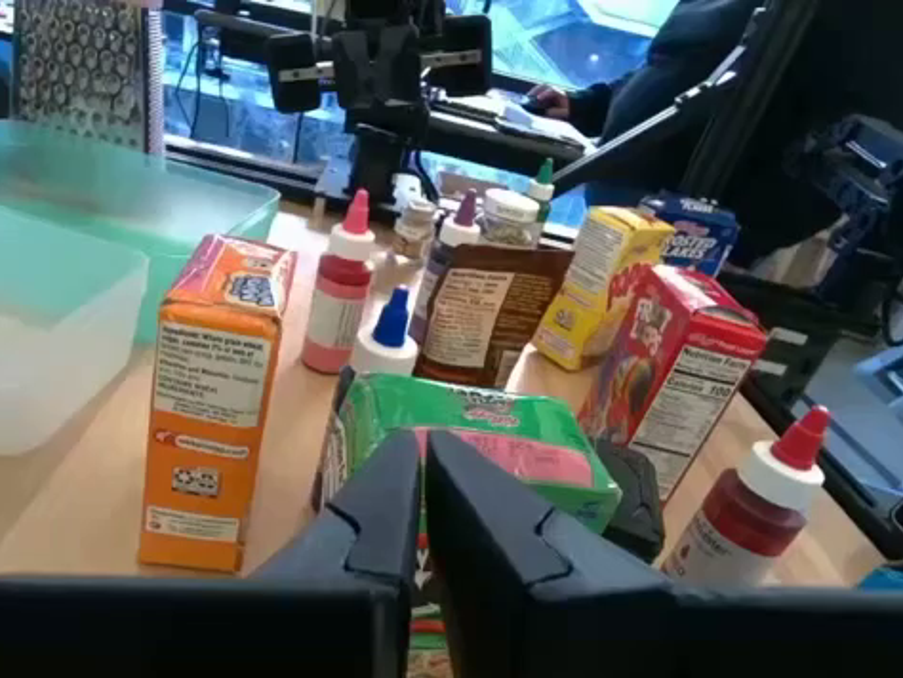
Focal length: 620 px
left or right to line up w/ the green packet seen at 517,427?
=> right
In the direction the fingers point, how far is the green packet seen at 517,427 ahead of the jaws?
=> approx. 5.7 cm
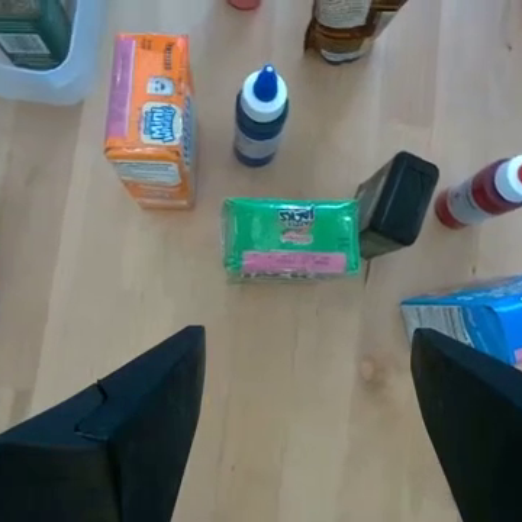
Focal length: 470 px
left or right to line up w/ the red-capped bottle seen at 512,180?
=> right
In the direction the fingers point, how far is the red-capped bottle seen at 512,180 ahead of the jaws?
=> approx. 19.5 cm
